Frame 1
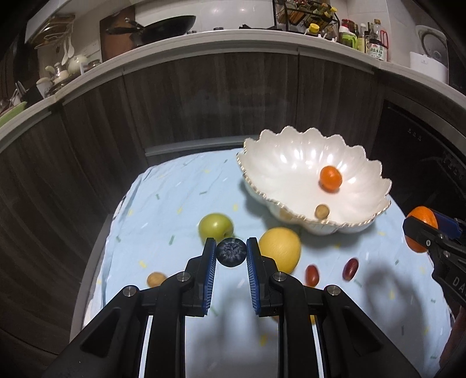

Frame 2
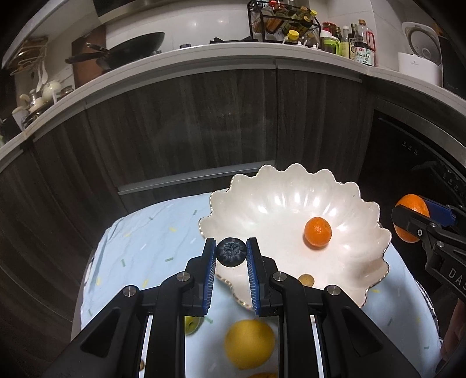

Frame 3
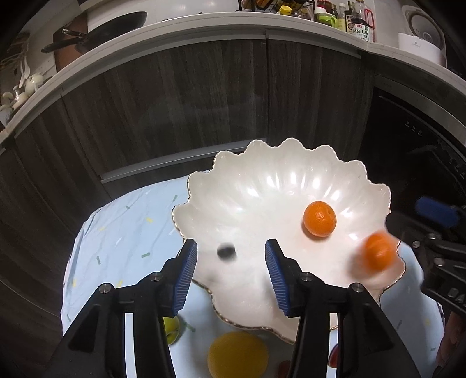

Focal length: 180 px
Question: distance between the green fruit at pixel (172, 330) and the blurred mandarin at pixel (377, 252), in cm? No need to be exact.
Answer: 22 cm.

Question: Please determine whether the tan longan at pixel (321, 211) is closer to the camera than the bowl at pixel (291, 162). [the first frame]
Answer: Yes.

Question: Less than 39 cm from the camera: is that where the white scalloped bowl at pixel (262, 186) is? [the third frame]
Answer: Yes.

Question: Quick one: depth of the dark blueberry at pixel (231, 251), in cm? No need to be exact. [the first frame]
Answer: 11 cm.

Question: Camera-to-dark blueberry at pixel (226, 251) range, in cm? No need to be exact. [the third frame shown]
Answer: 21 cm.

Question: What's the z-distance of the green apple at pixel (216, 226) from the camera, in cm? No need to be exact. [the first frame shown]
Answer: 22 cm.

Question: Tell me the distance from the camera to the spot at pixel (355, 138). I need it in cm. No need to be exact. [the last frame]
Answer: 57 cm.

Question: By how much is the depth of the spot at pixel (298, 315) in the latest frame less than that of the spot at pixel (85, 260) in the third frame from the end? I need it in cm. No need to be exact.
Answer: 55 cm.

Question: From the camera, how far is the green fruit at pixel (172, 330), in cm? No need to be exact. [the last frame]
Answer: 13 cm.

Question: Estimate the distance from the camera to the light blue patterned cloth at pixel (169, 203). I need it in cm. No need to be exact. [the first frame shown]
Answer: 31 cm.

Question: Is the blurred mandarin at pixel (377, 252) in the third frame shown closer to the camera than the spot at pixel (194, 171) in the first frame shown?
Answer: Yes.

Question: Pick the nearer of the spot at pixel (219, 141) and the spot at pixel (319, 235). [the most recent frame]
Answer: The spot at pixel (319, 235).

